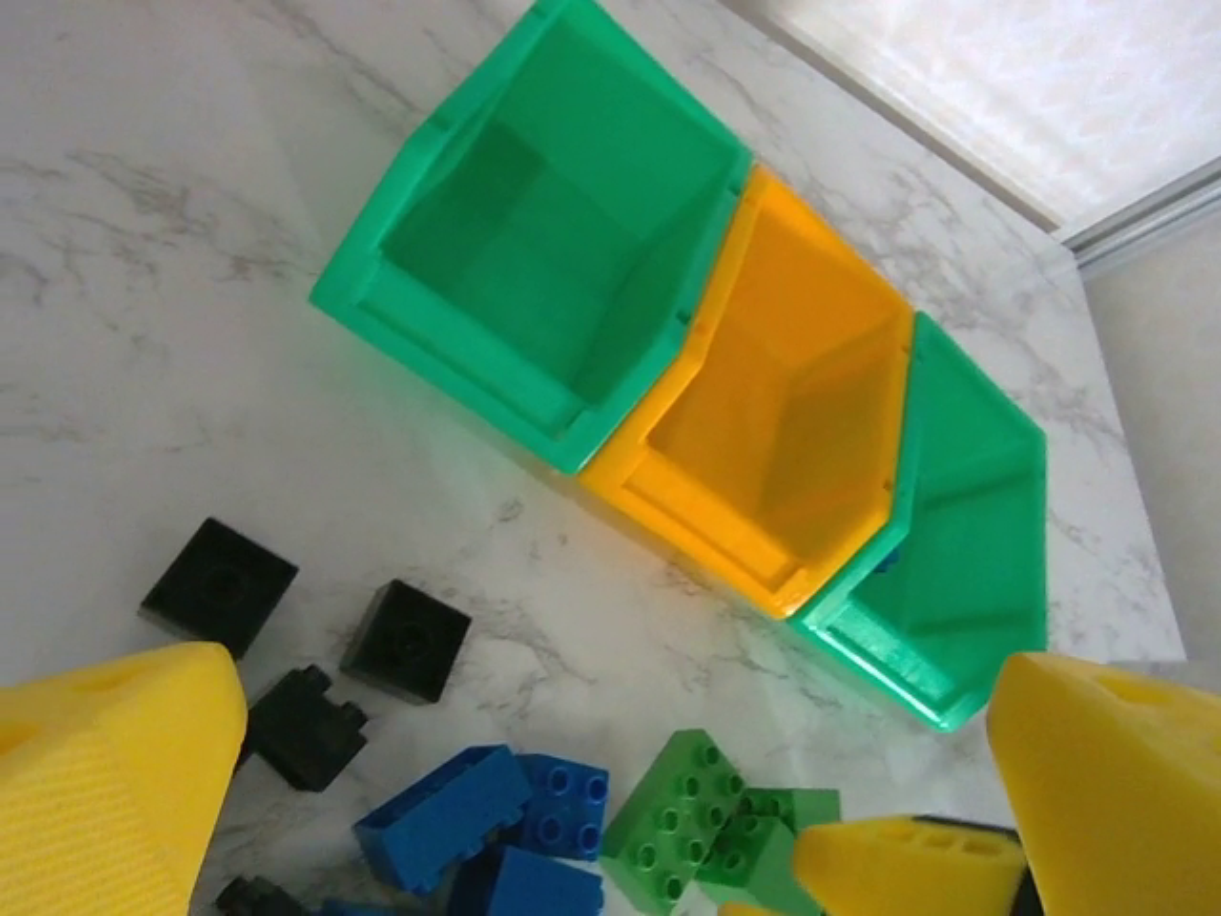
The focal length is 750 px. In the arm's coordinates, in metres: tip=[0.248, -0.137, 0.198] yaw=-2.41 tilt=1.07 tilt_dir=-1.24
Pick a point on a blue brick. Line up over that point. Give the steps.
Blue brick: at (434, 825)
Going straight down, the gripper lands at: (302, 738)
Gap right in the image ≈ 0.042 m
Gap up in the image ≈ -0.023 m
Image right, in the arm's axes = (cos(yaw), sin(yaw)) = (cos(-2.41), sin(-2.41)) = (-0.744, -0.668)
Image up, in the arm's axes = (-sin(yaw), cos(yaw)) = (0.668, -0.744)
Move = gap right × image right + gap up × image up = 0.042 × (-0.744, -0.668) + (-0.023) × (0.668, -0.744) = (-0.047, -0.011) m
New position = tip + move = (0.248, -0.137) + (-0.047, -0.011) = (0.201, -0.148) m
Distance to move = √((-0.047)² + (-0.011)²) = 0.048 m
Lined up before the move (within 0.02 m)? 0.048 ≥ 0.02, so no
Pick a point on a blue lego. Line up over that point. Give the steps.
Blue lego: at (502, 882)
Going straight down, the gripper lands at: (302, 738)
Gap right in the image ≈ 0.067 m
Gap up in the image ≈ -0.040 m
Image right, in the arm's axes = (cos(yaw), sin(yaw)) = (cos(-2.41), sin(-2.41)) = (-0.744, -0.668)
Image up, in the arm's axes = (-sin(yaw), cos(yaw)) = (0.668, -0.744)
Move = gap right × image right + gap up × image up = 0.067 × (-0.744, -0.668) + (-0.040) × (0.668, -0.744) = (-0.077, -0.015) m
New position = tip + move = (0.248, -0.137) + (-0.077, -0.015) = (0.171, -0.152) m
Distance to move = √((-0.077)² + (-0.015)²) = 0.078 m
Lined up before the move (within 0.02 m)? 0.078 ≥ 0.02, so no
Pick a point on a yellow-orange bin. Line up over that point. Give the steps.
Yellow-orange bin: at (756, 457)
Going straight down, the gripper lands at: (302, 738)
Gap right in the image ≈ 0.216 m
Gap up in the image ≈ 0.153 m
Image right, in the arm's axes = (cos(yaw), sin(yaw)) = (cos(-2.41), sin(-2.41)) = (-0.744, -0.668)
Image up, in the arm's axes = (-sin(yaw), cos(yaw)) = (0.668, -0.744)
Move = gap right × image right + gap up × image up = 0.216 × (-0.744, -0.668) + 0.153 × (0.668, -0.744) = (-0.058, -0.258) m
New position = tip + move = (0.248, -0.137) + (-0.058, -0.258) = (0.190, -0.395) m
Distance to move = √((-0.058)² + (-0.258)²) = 0.264 m
Lined up before the move (within 0.02 m)? 0.264 ≥ 0.02, so no
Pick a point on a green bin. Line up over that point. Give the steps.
Green bin: at (527, 256)
Going straight down, the gripper lands at: (302, 738)
Gap right in the image ≈ 0.072 m
Gap up in the image ≈ 0.223 m
Image right, in the arm's axes = (cos(yaw), sin(yaw)) = (cos(-2.41), sin(-2.41)) = (-0.744, -0.668)
Image up, in the arm's axes = (-sin(yaw), cos(yaw)) = (0.668, -0.744)
Move = gap right × image right + gap up × image up = 0.072 × (-0.744, -0.668) + 0.223 × (0.668, -0.744) = (0.095, -0.214) m
New position = tip + move = (0.248, -0.137) + (0.095, -0.214) = (0.343, -0.351) m
Distance to move = √(0.095² + (-0.214)²) = 0.234 m
Lined up before the move (within 0.02 m)? 0.234 ≥ 0.02, so no
